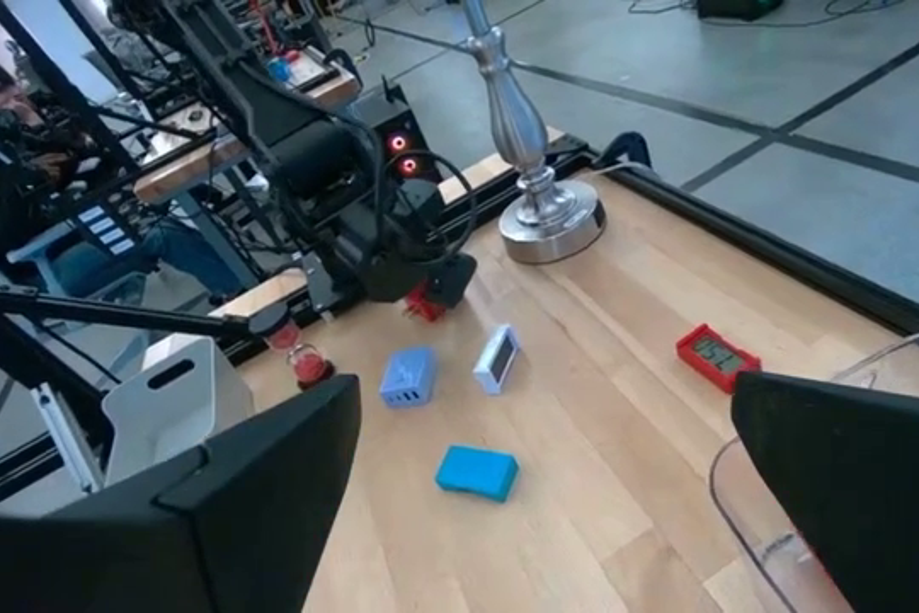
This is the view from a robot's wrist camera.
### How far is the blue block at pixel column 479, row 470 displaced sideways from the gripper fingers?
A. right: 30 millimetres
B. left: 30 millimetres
B. left: 30 millimetres

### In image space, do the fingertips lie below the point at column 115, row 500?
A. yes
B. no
B. no

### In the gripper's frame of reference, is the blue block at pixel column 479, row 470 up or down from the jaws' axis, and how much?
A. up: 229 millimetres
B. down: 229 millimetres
B. down: 229 millimetres

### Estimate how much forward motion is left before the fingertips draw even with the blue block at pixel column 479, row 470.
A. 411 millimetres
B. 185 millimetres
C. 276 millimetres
C. 276 millimetres

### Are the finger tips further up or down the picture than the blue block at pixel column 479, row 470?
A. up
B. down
A. up

